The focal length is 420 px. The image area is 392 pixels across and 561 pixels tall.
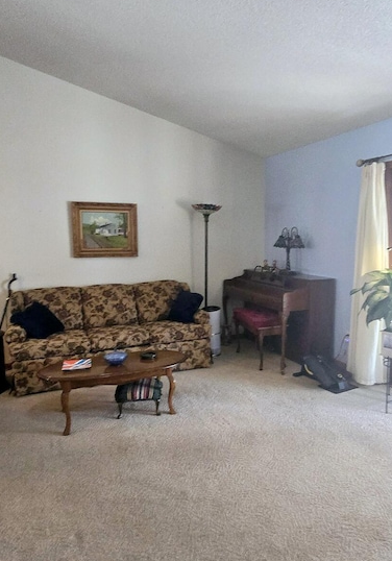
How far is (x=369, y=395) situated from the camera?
11.6ft

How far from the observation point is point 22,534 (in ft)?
6.78

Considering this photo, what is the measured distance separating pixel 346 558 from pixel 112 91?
4656mm

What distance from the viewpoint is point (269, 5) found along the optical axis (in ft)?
8.25

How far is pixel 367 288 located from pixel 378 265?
1.19 feet

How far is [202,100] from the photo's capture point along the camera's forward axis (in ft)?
14.0

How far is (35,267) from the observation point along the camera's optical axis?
477 cm

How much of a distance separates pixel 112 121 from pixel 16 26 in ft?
4.66

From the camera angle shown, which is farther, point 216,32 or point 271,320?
point 271,320

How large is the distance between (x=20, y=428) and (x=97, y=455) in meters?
0.81

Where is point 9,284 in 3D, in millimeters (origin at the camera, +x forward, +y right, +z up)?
(4676, -1939, -52)

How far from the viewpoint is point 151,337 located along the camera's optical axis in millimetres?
4362

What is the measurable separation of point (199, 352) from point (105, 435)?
1.65 meters

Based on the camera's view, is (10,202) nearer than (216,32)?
No

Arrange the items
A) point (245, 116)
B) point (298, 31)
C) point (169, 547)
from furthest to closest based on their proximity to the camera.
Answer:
point (245, 116), point (298, 31), point (169, 547)

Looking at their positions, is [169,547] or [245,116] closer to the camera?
[169,547]

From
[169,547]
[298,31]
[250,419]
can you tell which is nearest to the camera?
[169,547]

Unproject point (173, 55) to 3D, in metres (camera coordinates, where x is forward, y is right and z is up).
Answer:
(3.48, -0.16, 1.80)

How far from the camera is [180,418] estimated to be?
129 inches

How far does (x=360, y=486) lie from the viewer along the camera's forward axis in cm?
222

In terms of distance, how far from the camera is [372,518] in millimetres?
1958

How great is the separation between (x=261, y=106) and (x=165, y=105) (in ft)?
3.86

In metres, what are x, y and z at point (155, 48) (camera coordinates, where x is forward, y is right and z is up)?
(3.43, -0.30, 1.82)
